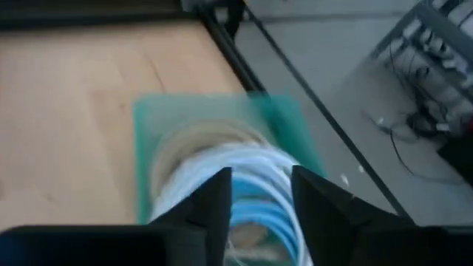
Q: Which direction and how far sideways to align the fingertips with the teal bin at x=148, y=119 in m?
A: Left: 0.115 metres.
Q: how far till the fingertips are even with the teal bin at x=148, y=119
In m, please.
A: 0.171 metres.
